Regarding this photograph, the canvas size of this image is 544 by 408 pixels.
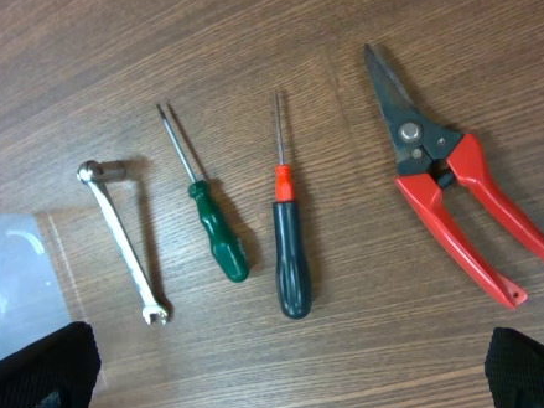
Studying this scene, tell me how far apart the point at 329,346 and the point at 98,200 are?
0.19 meters

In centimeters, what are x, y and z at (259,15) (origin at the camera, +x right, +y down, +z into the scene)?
(-0.8, -12.7, 26.9)

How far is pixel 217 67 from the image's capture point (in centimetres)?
28.1

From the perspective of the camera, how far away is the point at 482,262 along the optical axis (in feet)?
0.73

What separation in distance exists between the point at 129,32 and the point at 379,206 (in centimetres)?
22.2

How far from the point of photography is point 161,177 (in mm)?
300

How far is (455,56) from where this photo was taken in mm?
233

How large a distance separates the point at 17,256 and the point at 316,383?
0.831 feet

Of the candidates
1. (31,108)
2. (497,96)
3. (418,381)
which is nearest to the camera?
(497,96)

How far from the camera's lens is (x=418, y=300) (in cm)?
24.8

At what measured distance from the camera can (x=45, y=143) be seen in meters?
0.33

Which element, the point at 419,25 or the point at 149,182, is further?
the point at 149,182

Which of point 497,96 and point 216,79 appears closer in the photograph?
point 497,96

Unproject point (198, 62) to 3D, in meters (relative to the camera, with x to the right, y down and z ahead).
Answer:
(-0.051, -0.100, 0.285)

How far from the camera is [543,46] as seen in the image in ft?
0.71

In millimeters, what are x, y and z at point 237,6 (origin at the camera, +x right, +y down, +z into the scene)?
(-23, -135, 273)

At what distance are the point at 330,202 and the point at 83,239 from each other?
20.0cm

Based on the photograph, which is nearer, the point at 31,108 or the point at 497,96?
the point at 497,96

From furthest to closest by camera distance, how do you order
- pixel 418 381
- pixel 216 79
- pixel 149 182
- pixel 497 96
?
pixel 149 182 > pixel 216 79 > pixel 418 381 > pixel 497 96

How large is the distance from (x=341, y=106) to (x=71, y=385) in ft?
0.71

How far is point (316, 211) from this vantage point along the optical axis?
26.5 centimetres

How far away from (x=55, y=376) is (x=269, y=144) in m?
0.21

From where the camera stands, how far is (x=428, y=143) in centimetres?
22.9
